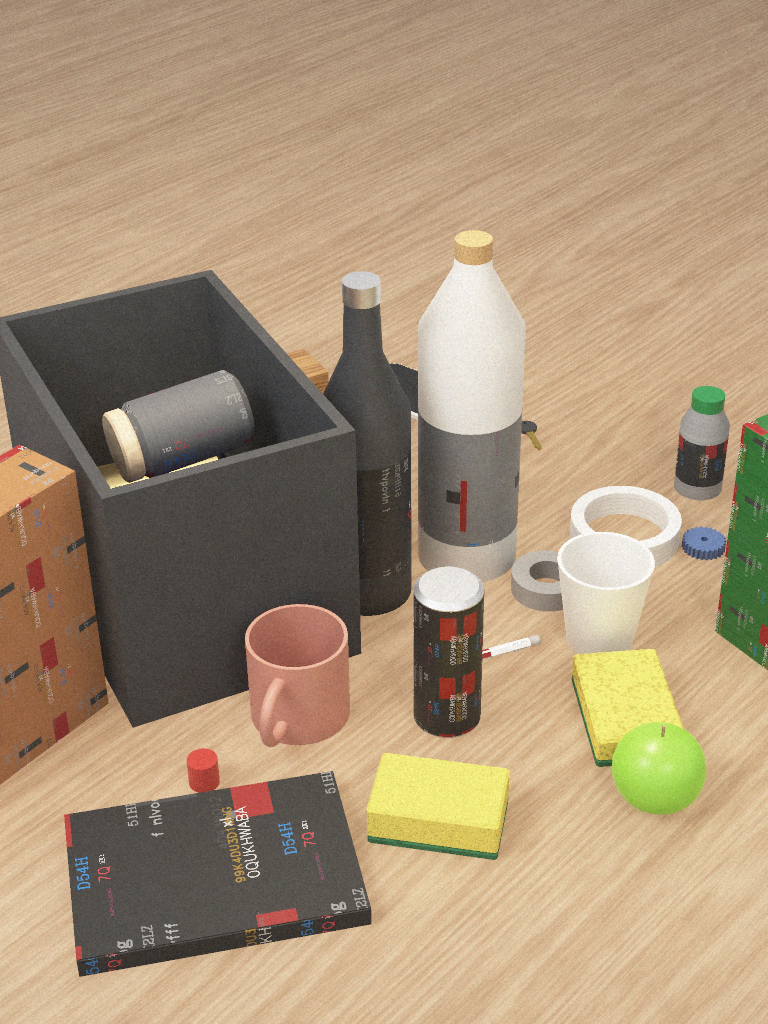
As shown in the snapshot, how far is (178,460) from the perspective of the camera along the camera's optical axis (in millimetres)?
1337

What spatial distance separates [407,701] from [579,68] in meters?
1.444

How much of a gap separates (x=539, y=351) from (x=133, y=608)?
69.4 cm

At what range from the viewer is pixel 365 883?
3.822ft

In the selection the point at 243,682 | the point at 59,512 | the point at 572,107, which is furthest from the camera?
the point at 572,107

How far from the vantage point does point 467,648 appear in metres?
1.233

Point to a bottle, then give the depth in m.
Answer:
(376, 447), 1.314 m

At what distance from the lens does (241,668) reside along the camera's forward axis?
1319mm

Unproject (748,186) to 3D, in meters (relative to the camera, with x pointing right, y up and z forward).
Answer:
(0.470, 0.420, 2.123)

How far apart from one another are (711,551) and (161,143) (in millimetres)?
1133

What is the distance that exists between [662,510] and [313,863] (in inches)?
20.43

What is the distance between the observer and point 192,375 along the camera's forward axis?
59.14 inches

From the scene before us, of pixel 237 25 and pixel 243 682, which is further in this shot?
pixel 237 25

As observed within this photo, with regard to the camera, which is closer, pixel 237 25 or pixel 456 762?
pixel 456 762

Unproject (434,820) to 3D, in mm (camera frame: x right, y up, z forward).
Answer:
(36, -219, 1170)

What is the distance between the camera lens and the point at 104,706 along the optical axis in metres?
1.319

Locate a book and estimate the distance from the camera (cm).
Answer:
(212, 873), 115.3 cm

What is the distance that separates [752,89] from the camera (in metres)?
2.399

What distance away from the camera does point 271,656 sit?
1318mm
